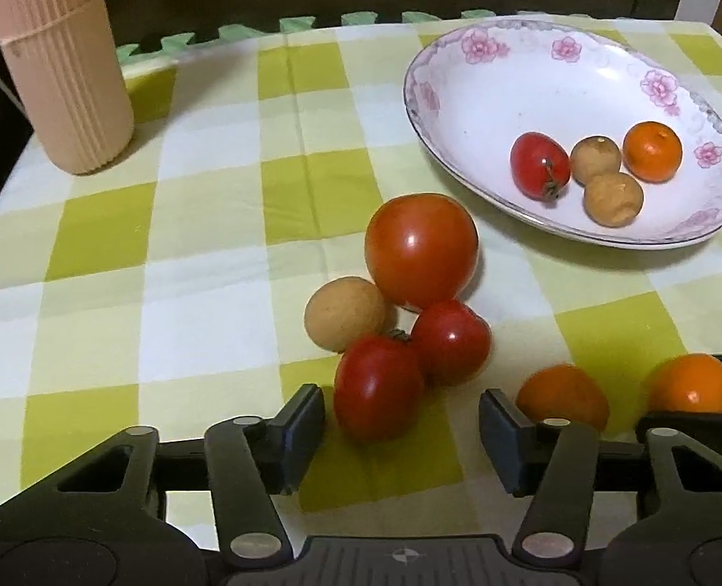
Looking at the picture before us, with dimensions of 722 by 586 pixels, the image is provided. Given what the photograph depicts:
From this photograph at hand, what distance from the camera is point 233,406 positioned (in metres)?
0.173

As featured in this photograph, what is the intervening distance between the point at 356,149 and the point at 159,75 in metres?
0.162

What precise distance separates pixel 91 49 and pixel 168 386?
0.164 m

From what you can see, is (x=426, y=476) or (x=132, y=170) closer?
(x=426, y=476)

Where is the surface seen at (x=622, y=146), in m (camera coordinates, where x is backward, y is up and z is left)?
(-0.226, 0.077, -0.136)

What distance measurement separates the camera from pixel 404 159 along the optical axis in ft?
0.802

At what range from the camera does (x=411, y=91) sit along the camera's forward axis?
224 millimetres

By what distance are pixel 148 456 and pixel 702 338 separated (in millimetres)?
216

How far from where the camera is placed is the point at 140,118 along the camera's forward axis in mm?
271

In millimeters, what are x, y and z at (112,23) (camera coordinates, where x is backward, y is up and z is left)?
(-308, 205, 197)

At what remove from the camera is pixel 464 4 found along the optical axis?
0.333 metres

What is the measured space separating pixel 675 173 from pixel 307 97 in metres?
0.215

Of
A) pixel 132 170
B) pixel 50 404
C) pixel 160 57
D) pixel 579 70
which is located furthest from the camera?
pixel 160 57

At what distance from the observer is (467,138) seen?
242 millimetres

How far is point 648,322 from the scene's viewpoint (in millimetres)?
189

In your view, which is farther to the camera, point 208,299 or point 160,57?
point 160,57

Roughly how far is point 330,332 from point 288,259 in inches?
2.03

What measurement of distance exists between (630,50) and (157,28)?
0.339 metres

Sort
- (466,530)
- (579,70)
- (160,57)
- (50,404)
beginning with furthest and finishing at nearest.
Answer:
1. (160,57)
2. (579,70)
3. (50,404)
4. (466,530)

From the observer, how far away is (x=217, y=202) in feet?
0.754

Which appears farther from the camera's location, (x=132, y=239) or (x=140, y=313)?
(x=132, y=239)

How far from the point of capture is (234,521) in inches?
2.72

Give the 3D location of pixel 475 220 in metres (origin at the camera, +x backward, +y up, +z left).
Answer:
(-0.222, 0.033, -0.052)
